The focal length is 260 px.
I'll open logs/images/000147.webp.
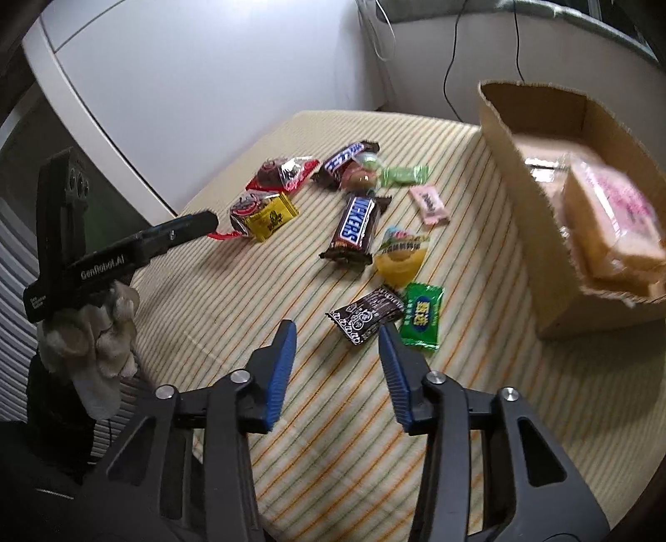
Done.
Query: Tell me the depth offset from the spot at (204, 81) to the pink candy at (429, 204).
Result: approx. -10.0 cm
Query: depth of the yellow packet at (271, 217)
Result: approx. 23.9 cm
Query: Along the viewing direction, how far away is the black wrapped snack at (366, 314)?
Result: approx. 16.0 cm
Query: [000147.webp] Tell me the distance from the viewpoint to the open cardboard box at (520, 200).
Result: approx. 14.5 cm
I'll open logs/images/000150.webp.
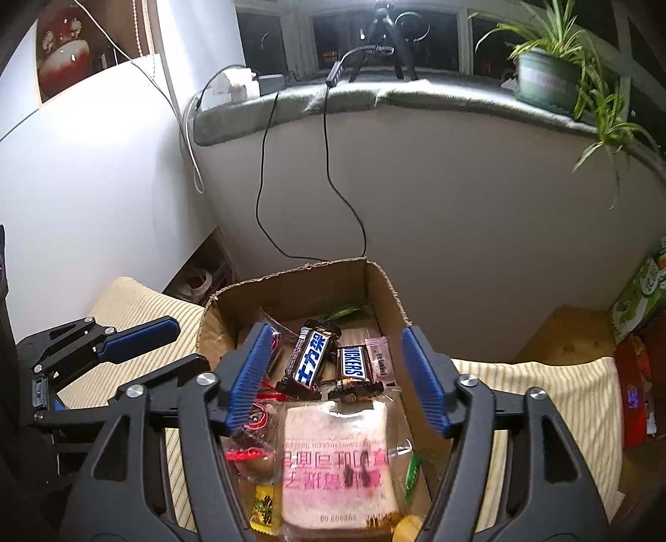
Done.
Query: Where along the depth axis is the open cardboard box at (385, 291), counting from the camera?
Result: approx. 22.3 cm
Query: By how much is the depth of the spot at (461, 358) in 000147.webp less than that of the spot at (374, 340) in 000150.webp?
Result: 9.5 cm
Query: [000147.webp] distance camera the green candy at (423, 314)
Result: approx. 15.1 cm
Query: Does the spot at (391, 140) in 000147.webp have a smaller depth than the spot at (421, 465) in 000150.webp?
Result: no
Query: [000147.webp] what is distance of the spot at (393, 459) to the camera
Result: approx. 11.1 cm
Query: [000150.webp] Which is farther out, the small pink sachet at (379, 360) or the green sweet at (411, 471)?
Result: the small pink sachet
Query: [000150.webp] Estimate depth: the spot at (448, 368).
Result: approx. 7.8 cm
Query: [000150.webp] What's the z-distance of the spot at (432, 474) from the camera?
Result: approx. 13.0 cm
